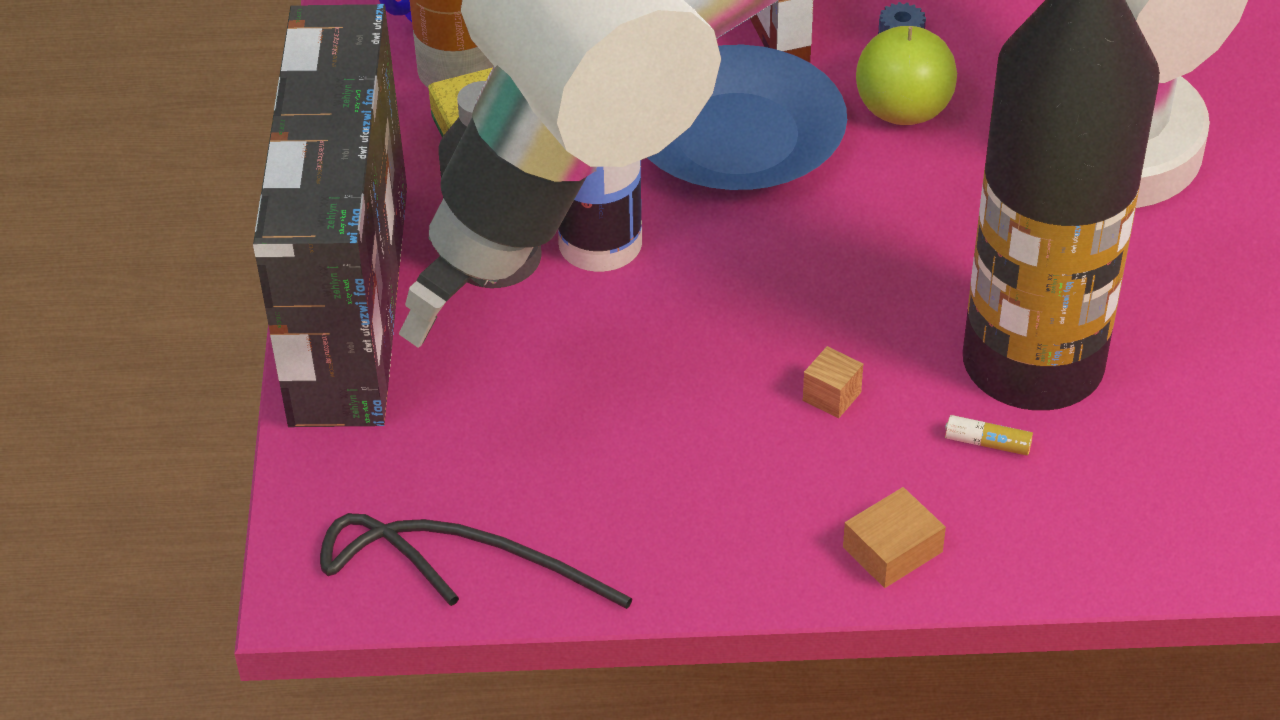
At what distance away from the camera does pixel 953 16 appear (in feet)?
5.561

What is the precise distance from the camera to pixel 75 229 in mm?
2819

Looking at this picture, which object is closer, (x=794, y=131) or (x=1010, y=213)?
(x=1010, y=213)

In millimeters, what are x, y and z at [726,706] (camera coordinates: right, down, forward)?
(85, 342, 2340)

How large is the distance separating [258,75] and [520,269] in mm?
1576

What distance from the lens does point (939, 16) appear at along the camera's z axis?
1.695 m

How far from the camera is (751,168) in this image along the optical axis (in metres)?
1.584

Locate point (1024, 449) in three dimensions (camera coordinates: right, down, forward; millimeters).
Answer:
(228, 53, 1405)

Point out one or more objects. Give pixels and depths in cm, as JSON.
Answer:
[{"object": "battery", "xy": [988, 435], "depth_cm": 140.9}]

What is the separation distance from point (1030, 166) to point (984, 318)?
13.5 cm

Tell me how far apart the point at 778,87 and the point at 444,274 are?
0.420 meters

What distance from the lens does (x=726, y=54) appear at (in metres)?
1.643

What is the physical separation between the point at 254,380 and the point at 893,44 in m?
1.247

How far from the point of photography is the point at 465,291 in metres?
1.516

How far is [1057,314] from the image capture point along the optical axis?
4.516 feet

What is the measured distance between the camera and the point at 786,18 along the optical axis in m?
1.626

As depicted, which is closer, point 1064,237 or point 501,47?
point 501,47

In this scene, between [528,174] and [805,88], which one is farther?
[805,88]
